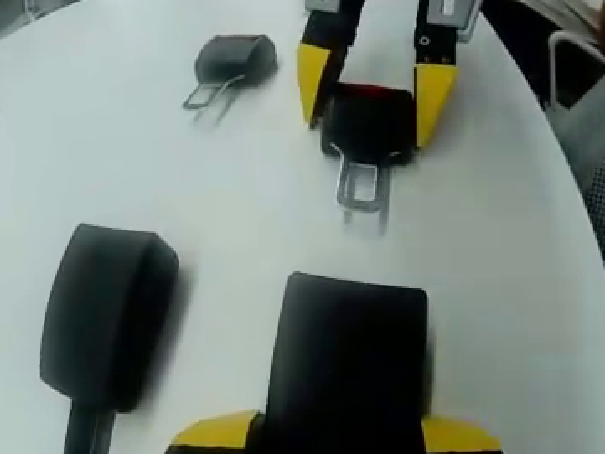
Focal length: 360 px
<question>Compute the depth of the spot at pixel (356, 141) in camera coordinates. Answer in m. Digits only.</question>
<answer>0.185</answer>
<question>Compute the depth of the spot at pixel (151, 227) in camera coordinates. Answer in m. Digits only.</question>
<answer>0.178</answer>
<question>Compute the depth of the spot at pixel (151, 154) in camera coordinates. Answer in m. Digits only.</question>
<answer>0.211</answer>
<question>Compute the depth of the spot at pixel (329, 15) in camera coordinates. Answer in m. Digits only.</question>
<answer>0.184</answer>
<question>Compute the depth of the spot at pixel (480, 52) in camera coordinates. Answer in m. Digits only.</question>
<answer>0.274</answer>
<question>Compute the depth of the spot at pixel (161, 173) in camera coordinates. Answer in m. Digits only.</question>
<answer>0.200</answer>
